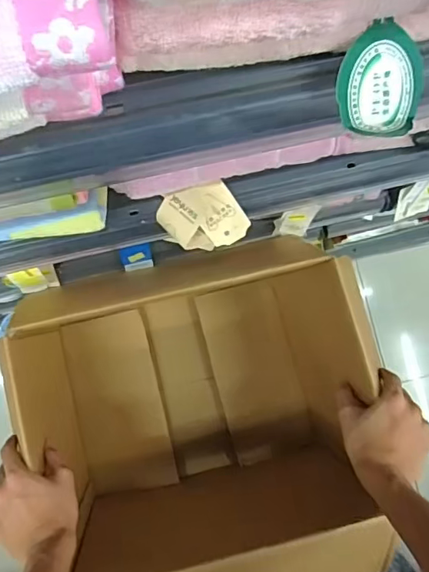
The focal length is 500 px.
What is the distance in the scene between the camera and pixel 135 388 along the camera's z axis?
0.846 metres

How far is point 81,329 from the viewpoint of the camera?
0.844 meters

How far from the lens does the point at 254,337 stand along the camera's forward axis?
2.971ft

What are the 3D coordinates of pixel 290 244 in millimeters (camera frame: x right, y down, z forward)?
(102, -58, 692)

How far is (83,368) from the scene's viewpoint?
847mm

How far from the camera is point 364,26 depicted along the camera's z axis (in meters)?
0.215

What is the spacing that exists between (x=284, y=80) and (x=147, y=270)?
1.669 ft

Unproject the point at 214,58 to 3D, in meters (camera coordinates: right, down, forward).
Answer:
(0.000, -0.100, 0.214)

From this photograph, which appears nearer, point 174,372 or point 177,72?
point 177,72

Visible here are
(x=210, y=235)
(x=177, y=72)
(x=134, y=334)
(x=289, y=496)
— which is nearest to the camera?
(x=177, y=72)

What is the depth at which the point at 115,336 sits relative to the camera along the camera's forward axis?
0.846m

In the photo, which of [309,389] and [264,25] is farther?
[309,389]

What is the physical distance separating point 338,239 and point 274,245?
561mm

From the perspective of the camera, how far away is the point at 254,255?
704 millimetres

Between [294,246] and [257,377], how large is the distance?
31.0 centimetres

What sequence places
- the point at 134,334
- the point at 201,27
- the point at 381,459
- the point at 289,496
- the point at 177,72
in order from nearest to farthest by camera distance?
the point at 201,27
the point at 177,72
the point at 381,459
the point at 134,334
the point at 289,496

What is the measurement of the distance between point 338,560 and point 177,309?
432 millimetres

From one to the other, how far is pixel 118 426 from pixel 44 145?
70.3 centimetres

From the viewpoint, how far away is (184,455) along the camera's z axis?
0.876 metres

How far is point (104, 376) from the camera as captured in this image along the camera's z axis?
2.781 ft

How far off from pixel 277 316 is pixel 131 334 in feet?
0.840

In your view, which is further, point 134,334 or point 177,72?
point 134,334

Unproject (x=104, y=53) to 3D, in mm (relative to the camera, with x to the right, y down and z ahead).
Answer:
(-30, -63, 130)
